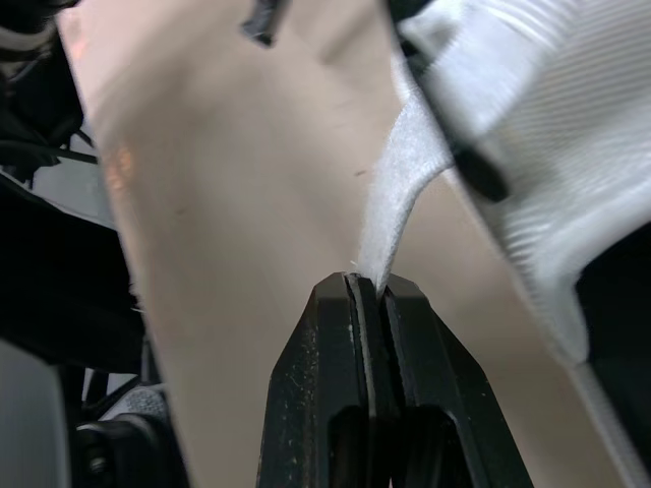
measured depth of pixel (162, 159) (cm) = 23.3
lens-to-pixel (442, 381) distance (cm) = 6.1
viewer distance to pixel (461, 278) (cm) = 11.8
